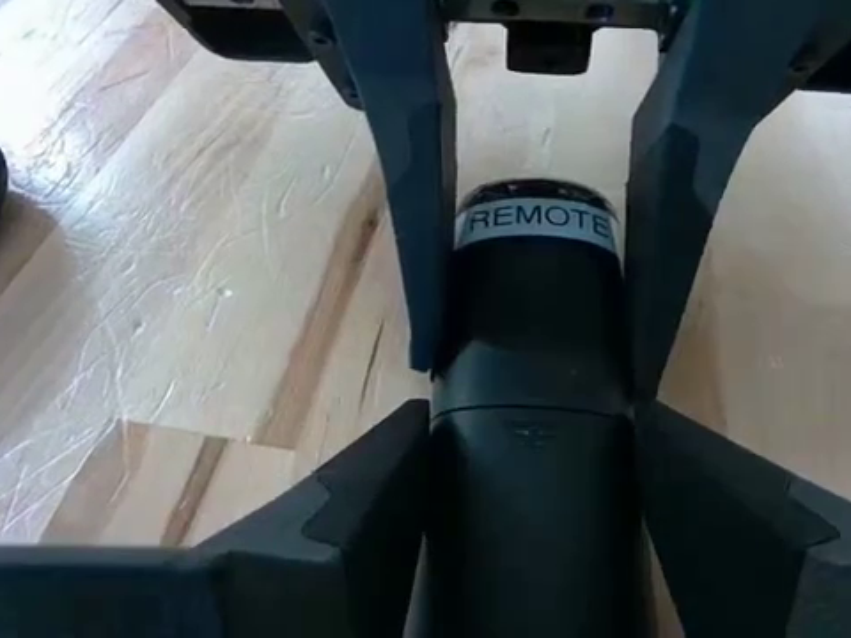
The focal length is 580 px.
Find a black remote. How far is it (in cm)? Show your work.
Position in the image: (529, 380)
Edges: (431, 408), (628, 408)
Apparent span = 628 - 431 = 197 px
Actual span ~ 3.6 cm
Distance = focal length * actual span / apparent span = 580 * 3.6 / 197 = 10.6 cm
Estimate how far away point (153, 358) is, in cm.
12.7
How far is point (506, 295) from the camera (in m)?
0.112
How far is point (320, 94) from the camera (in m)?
0.173
